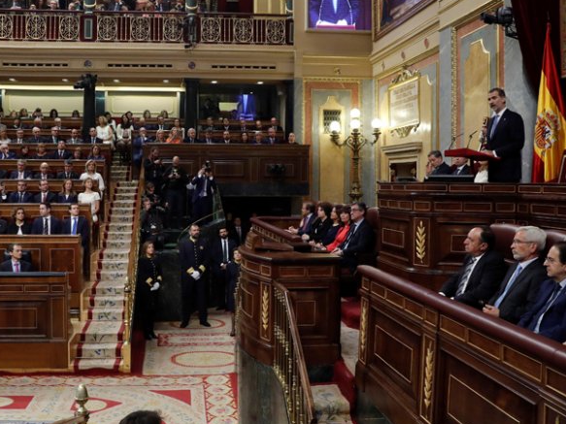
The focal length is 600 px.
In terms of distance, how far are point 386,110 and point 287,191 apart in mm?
2592

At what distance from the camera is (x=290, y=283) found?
4.38m

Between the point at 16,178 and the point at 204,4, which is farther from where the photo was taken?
the point at 204,4

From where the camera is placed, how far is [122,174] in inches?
455

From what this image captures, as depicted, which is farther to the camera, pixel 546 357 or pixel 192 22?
pixel 192 22

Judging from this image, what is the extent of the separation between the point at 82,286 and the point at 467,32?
244 inches

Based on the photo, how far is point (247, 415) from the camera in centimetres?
485

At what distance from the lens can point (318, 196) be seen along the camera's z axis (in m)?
13.3

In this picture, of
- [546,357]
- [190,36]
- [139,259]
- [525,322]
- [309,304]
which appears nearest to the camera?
[546,357]

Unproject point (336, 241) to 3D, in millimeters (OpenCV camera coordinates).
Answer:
(564, 311, 6575)

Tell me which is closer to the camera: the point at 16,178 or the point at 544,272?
the point at 544,272

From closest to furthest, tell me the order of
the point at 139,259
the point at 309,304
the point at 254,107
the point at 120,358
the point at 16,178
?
1. the point at 309,304
2. the point at 120,358
3. the point at 139,259
4. the point at 16,178
5. the point at 254,107

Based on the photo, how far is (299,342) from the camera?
3707 mm

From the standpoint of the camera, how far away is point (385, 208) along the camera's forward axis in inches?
207

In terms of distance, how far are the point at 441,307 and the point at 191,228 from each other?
6.49 metres

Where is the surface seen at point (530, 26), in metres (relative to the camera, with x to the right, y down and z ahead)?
(2.57, -1.95, 6.53)

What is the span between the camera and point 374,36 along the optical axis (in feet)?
42.4

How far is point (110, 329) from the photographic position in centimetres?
713

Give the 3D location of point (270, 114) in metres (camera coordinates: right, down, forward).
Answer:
(-0.36, -2.69, 16.63)

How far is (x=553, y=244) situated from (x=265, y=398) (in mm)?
2409

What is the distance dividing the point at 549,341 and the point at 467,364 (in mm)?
512

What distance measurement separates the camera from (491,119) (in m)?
5.18

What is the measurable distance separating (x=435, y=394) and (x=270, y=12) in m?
16.3
